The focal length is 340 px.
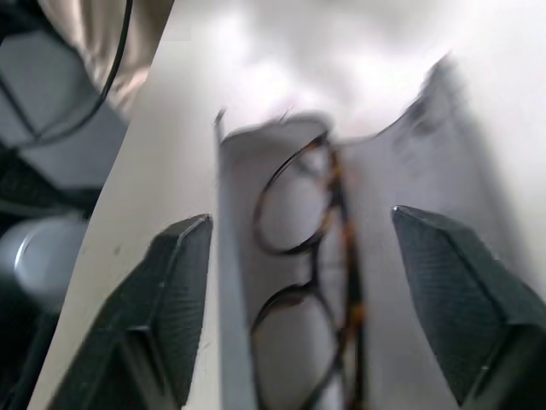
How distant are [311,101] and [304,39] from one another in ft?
0.176

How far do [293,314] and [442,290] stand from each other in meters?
0.075

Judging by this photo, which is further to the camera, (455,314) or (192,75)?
(192,75)

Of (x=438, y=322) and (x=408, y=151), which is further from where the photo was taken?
(x=408, y=151)

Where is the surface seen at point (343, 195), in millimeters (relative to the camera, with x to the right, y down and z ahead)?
(35, -4, 158)

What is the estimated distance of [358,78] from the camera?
0.190 m

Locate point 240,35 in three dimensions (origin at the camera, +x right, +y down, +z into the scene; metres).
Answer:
(-0.019, -0.114, 0.227)

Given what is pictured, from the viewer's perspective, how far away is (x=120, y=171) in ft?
0.628

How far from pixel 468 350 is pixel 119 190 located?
0.175 meters

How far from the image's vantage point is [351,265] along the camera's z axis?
0.468 feet

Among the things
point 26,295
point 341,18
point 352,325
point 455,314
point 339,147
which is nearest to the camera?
point 455,314

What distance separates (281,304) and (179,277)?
0.079m

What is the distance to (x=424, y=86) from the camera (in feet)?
0.570

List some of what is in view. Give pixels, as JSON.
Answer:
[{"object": "wire-frame glasses", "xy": [310, 257]}]

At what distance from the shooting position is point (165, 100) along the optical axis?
0.211m

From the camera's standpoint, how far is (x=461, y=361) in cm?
6.7

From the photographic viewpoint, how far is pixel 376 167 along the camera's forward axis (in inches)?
6.30

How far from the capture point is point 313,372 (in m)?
0.126
